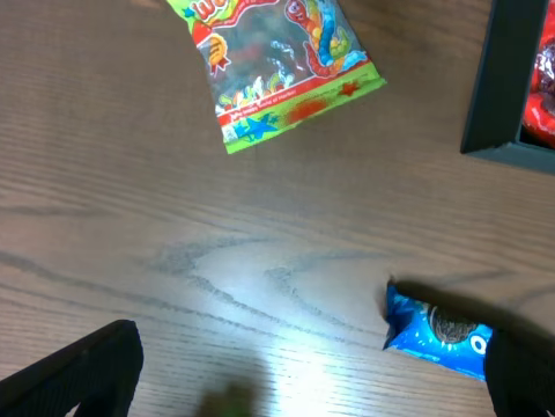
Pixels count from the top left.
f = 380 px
### Looking at this photo, would you say the spot at pixel (72,393) is nearer to the camera than the spot at pixel (10,154)?
yes

### depth of the spot at pixel (244,181)
13.1 inches

### Find the depth of the spot at pixel (379,161).
12.8 inches

### How far away does the spot at pixel (463,298) sit from the point where this was shot?
12.9 inches

### Depth estimate for the spot at pixel (404,348), please.
11.8 inches

### Quick one: depth of the spot at pixel (473,137)?
11.9 inches

### How far would I have to move to get from the spot at pixel (463,298) to the spot at pixel (244,181) in a straight line?
8.8 inches

### Please compute the straight-line distance between the spot at pixel (10,154) and the spot at pixel (404,348).
14.6 inches

